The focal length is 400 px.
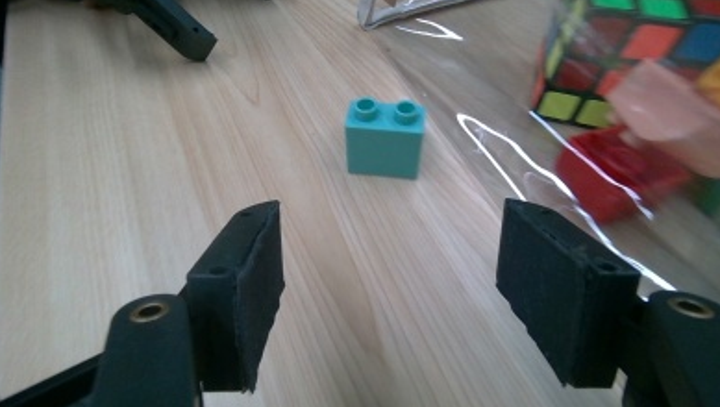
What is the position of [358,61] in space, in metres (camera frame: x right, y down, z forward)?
(-0.001, -0.082, 0.232)

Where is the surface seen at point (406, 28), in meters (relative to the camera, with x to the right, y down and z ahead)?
(0.029, -0.110, 0.251)

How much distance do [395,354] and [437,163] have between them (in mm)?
88

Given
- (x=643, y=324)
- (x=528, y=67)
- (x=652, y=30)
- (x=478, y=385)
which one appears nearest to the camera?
(x=643, y=324)

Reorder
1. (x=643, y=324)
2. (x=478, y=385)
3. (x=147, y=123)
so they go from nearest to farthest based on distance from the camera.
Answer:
(x=643, y=324), (x=478, y=385), (x=147, y=123)

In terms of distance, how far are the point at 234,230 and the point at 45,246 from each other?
12.9cm

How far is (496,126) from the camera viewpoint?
19.7cm

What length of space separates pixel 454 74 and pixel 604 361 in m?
0.180

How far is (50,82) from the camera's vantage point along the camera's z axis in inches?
8.93

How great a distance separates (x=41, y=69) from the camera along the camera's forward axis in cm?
23.5

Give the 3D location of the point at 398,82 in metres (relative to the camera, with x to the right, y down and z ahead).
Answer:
(0.021, -0.066, 0.220)

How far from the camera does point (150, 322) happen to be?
63 mm

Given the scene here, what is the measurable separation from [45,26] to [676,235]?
0.374 m

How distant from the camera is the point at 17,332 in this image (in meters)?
0.141

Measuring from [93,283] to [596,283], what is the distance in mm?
166

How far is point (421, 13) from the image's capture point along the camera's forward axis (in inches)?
10.28

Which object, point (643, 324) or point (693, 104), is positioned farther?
point (693, 104)

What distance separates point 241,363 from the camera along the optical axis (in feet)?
0.230

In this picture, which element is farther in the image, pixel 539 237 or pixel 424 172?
pixel 424 172

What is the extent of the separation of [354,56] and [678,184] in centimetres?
16.9

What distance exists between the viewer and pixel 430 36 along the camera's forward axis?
246mm

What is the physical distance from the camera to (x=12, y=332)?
14.1cm

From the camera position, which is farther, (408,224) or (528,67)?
(528,67)
